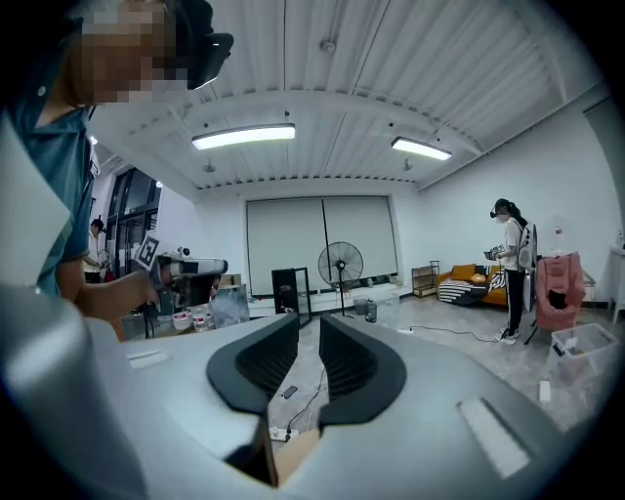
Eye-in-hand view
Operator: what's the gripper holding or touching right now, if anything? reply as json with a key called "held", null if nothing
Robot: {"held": null}
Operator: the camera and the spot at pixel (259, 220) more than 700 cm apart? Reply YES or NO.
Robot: NO.
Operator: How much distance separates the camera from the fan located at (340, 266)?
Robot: About 252 cm.
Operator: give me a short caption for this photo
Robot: gripper's view of people in a white room
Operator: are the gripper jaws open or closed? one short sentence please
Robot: the gripper is open, with a gap between its jaws.
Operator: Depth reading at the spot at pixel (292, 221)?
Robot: About 333 cm.
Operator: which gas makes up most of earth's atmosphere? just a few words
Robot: nitrogen
